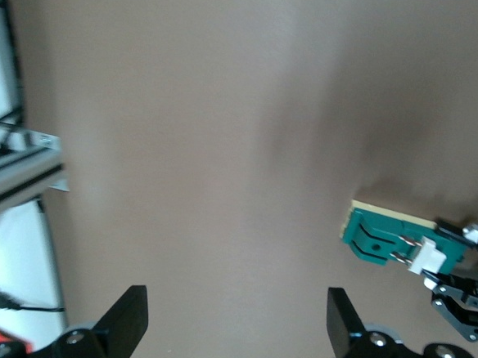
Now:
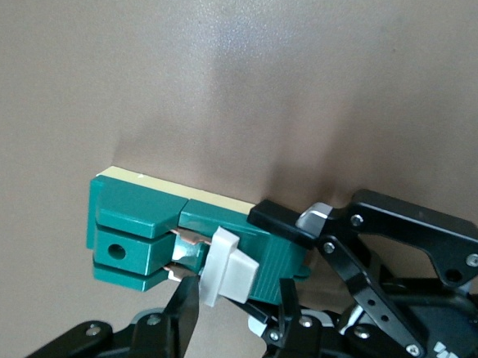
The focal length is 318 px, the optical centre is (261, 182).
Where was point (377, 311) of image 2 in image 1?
out of view
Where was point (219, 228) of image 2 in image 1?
[423, 237]
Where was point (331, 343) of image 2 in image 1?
on the gripper
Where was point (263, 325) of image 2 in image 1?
[435, 283]
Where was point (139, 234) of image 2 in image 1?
[390, 240]
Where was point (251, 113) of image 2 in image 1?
[438, 177]
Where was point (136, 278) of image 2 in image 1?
[383, 259]
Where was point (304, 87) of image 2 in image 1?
[471, 166]
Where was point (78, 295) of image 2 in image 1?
[313, 264]
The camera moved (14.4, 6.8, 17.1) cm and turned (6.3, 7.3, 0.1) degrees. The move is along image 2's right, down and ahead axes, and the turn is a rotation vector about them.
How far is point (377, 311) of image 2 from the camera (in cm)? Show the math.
Match in image 1: out of view, so can't triangulate
Depth by eye ≈ 14.0 cm
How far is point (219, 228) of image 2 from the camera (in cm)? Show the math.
Match in image 1: (423, 237)
Lens distortion: small
Without the rotation = (423, 237) rotated by (-6.3, -7.3, -0.1) degrees = (378, 270)
Parallax in x = 378 - 219 = 159 px
Pixels from centre = 378 - 261 = 117 px
Depth = (focal length · move right - pixels from centre · move ahead) / parallax = (318 · 14.4 - 117 · 17.1) / 159 = (4579.2 - 2000.7) / 159 = 2578.5 / 159 = 16.2 cm
